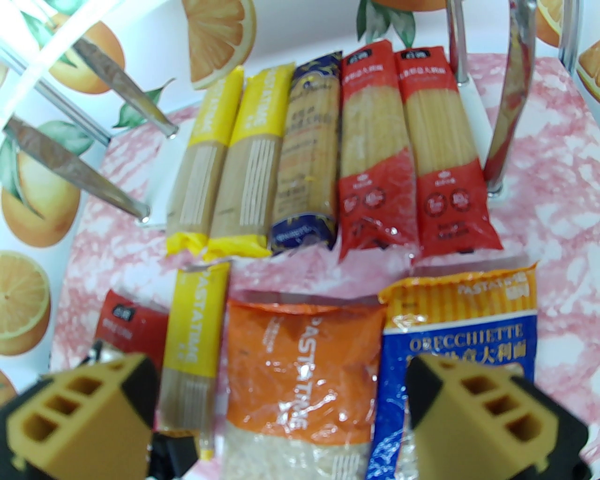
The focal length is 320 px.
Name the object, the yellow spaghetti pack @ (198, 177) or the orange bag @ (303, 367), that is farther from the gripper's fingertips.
the yellow spaghetti pack
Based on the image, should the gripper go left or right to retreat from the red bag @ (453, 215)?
left
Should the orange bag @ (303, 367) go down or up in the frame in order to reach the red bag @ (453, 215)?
up
